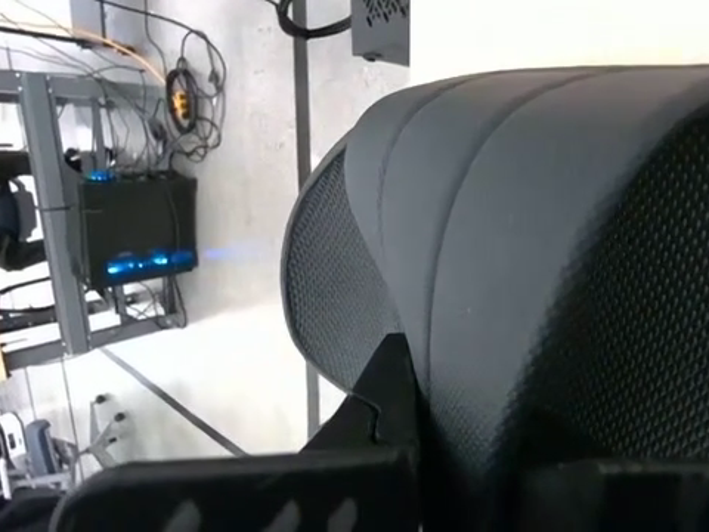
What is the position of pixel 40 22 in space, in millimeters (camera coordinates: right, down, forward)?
(-1499, -1163, 2355)

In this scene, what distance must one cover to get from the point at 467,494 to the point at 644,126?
56mm

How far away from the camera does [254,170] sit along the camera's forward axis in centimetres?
192.6

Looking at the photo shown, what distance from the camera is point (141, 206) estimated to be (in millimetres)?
2163

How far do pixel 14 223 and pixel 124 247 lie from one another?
2.099 feet

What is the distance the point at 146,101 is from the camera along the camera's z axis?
240.3cm

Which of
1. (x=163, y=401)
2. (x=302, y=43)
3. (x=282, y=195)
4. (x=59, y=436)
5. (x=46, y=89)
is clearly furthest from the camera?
(x=59, y=436)

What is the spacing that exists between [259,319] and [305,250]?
6.555ft

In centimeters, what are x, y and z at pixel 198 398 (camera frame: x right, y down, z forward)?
(-83.8, 71.4, 261.0)

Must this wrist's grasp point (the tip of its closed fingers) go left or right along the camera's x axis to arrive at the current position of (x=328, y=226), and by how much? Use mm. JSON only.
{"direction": "left", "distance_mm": 22}

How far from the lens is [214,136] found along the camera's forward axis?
2.085m

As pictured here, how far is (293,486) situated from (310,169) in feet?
5.570

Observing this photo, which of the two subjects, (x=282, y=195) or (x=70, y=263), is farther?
(x=70, y=263)

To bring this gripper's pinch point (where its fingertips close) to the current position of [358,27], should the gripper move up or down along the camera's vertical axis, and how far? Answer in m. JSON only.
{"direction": "up", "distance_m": 0.371}

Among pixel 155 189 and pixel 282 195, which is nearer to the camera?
pixel 282 195

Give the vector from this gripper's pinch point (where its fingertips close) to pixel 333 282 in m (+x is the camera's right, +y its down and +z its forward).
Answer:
(-0.021, -0.016, 0.019)

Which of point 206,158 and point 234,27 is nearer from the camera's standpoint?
point 234,27

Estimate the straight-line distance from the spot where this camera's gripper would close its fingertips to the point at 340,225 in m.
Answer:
0.040

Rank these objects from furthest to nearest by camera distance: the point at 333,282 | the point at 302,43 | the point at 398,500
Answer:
1. the point at 302,43
2. the point at 333,282
3. the point at 398,500

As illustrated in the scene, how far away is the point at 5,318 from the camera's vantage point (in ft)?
7.119

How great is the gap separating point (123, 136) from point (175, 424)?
165.6 centimetres

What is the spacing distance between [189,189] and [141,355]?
4.442 feet

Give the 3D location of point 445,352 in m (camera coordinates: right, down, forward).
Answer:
(0.015, 0.014, 0.076)

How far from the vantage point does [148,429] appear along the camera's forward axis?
319.9 centimetres

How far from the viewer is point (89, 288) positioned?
7.034ft

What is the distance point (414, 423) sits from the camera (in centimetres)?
6.6

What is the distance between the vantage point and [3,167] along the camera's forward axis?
2257 millimetres
